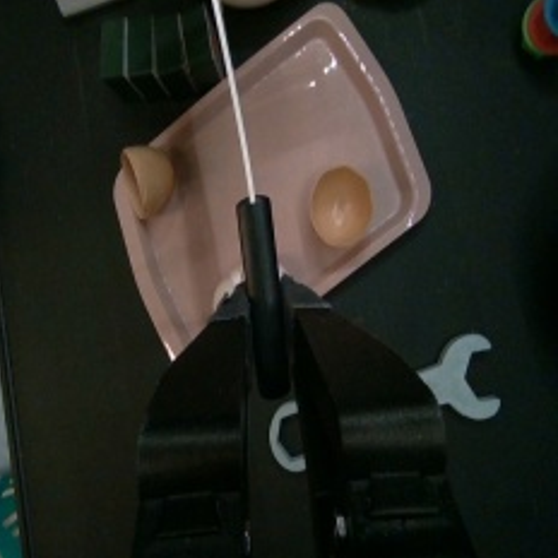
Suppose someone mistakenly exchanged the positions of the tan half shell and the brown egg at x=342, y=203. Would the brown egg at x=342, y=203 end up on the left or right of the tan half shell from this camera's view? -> left
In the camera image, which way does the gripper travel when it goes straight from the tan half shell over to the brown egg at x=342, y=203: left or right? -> right
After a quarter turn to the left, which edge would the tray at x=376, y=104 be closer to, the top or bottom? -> top
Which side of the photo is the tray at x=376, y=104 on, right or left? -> right
